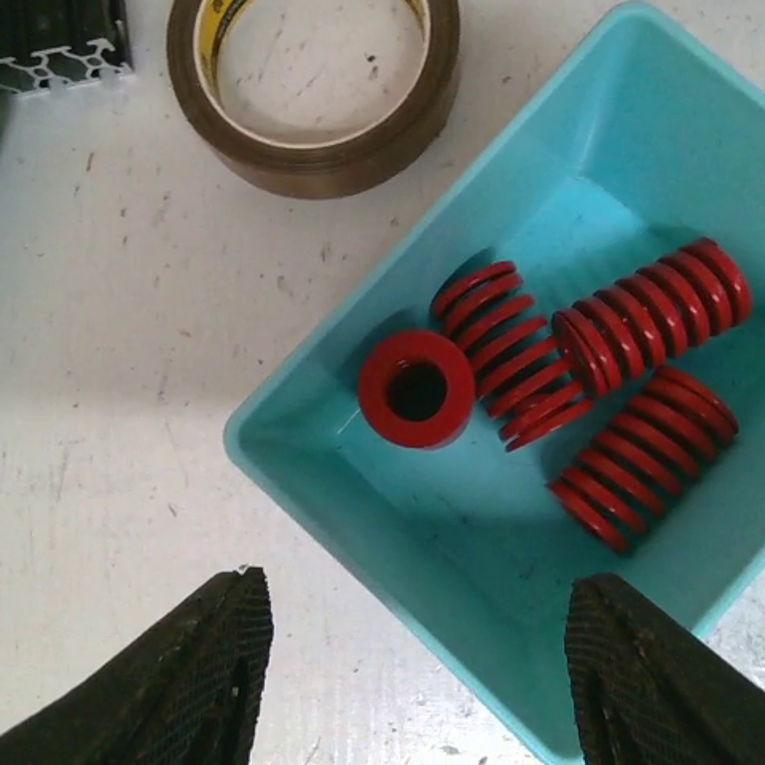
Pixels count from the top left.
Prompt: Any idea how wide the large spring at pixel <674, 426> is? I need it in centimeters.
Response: Approx. 2.7 cm

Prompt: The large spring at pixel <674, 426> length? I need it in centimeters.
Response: Approx. 5.1 cm

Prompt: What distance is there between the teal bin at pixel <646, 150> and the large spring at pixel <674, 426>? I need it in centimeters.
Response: Approx. 8.0 cm

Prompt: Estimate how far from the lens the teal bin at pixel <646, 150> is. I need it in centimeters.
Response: Approx. 18.0 cm

